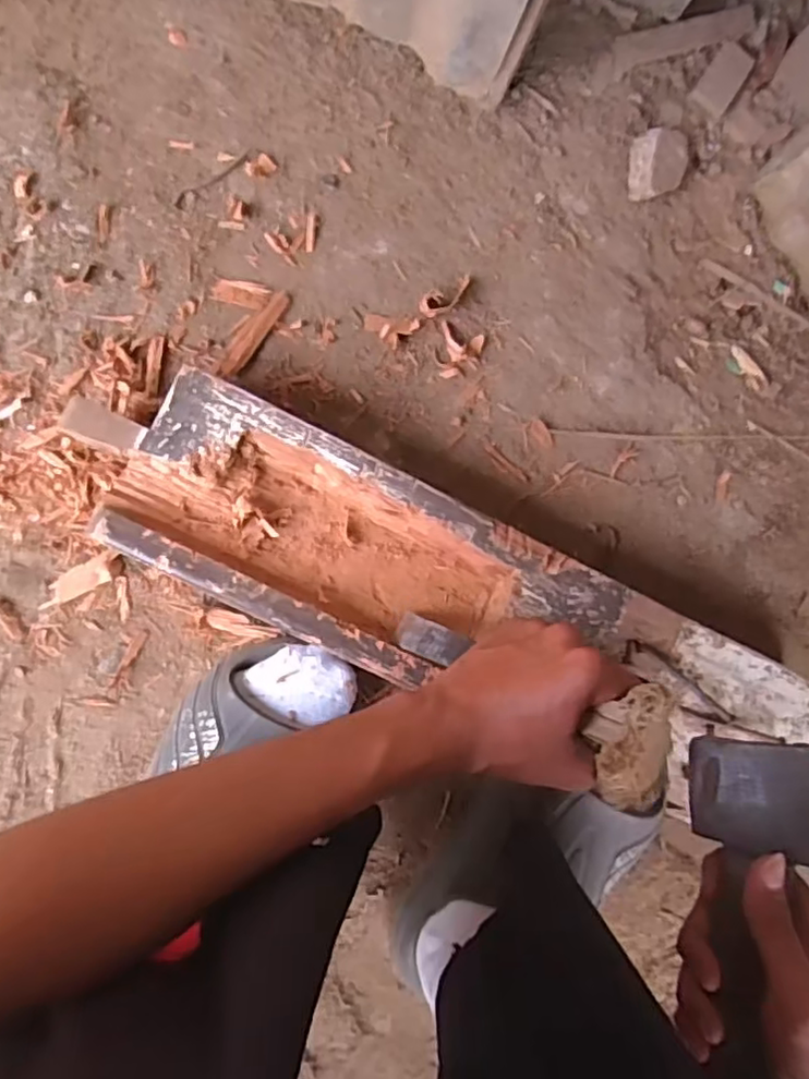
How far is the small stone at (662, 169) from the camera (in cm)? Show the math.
Edges: (656, 127), (656, 197)
Actual span ~ 5.8 cm
Apparent span = 197 - 127 = 70 px
Focal length ~ 680 px
Distance = focal length * actual span / apparent span = 680 * 5.8 / 70 = 56.3 cm
